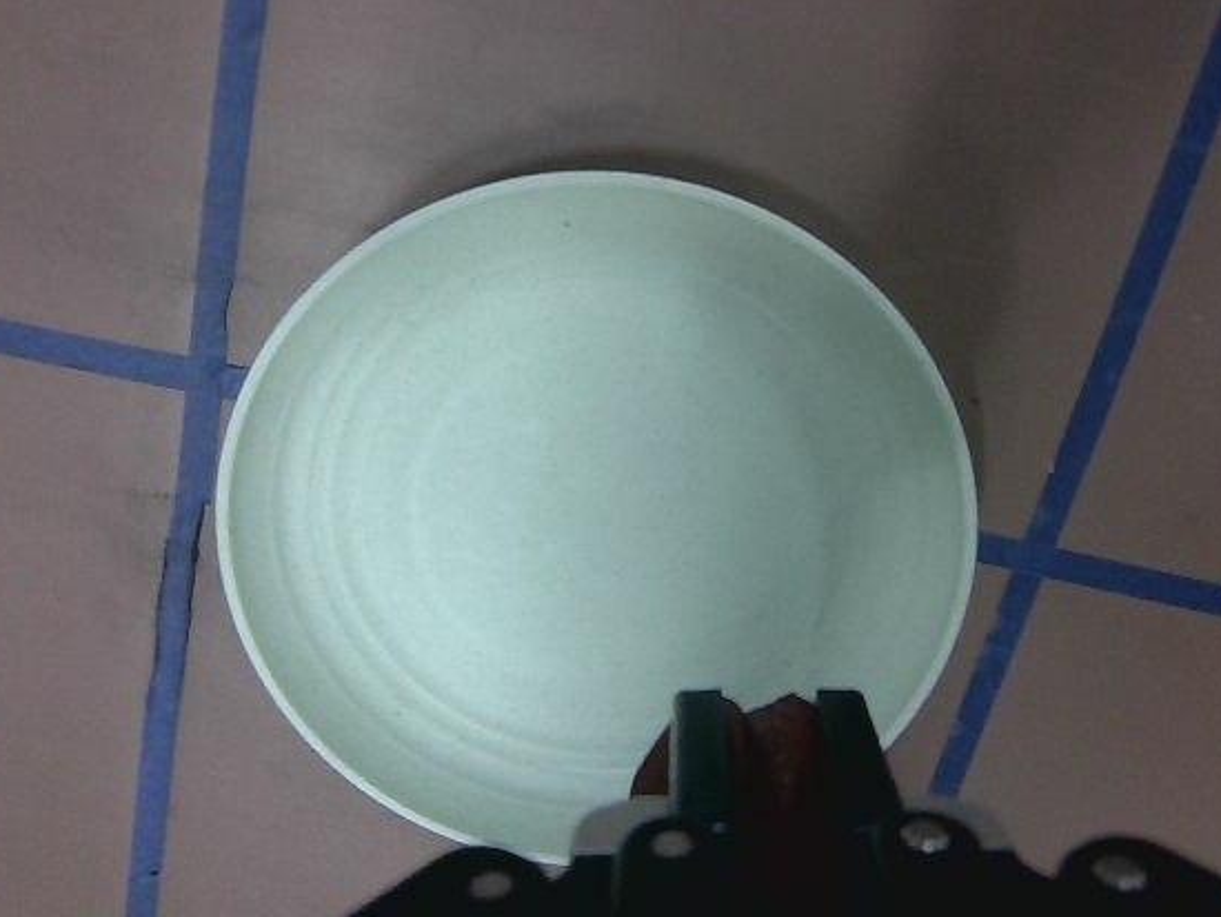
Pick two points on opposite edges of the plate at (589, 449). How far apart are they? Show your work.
True size ~ 19.6 cm
Edges: (238, 625), (938, 373)
Size in the image = sqrt((938 - 238)**2 + (625 - 373)**2) = 744 px
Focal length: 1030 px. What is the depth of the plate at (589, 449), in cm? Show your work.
Depth = focal length * true size / size in the image = 1030 * 19.6 / 744 = 27.1 cm
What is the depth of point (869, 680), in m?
0.29
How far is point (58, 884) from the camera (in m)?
0.33
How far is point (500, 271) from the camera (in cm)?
26.9
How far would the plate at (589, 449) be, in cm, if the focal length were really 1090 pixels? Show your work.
Depth = focal length * true size / size in the image = 1090 * 19.6 / 744 = 28.7 cm
